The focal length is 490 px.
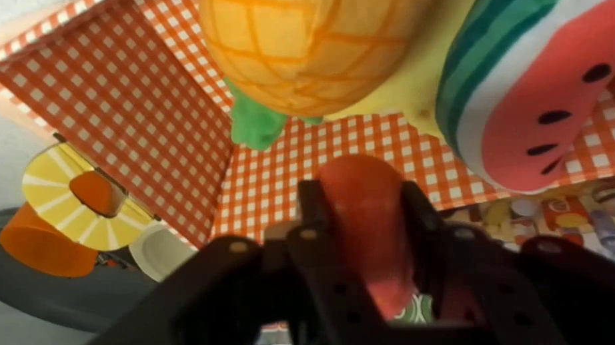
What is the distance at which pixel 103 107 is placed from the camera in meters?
0.27

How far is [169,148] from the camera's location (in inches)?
12.13

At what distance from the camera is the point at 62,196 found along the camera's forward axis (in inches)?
10.54

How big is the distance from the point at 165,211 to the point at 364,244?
18.5 centimetres

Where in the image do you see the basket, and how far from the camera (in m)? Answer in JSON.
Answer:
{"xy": [113, 104], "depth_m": 0.277}

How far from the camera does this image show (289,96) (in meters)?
0.19

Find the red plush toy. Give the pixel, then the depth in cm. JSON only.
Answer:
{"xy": [364, 197], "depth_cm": 15.5}

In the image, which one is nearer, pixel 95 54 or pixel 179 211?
pixel 95 54

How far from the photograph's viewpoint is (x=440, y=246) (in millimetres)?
130

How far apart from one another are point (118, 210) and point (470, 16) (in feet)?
0.73

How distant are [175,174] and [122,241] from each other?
0.173 feet

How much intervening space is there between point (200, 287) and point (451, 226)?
7.0 centimetres

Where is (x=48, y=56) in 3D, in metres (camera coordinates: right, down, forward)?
(-0.137, -0.062, 0.246)

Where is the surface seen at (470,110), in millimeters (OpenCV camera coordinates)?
(56, -22, 173)

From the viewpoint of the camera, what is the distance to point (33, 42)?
0.20 metres

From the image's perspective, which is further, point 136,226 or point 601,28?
point 136,226

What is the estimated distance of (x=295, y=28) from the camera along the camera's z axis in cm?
16.0

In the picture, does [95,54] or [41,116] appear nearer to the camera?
[41,116]

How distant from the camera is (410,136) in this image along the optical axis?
0.944 ft
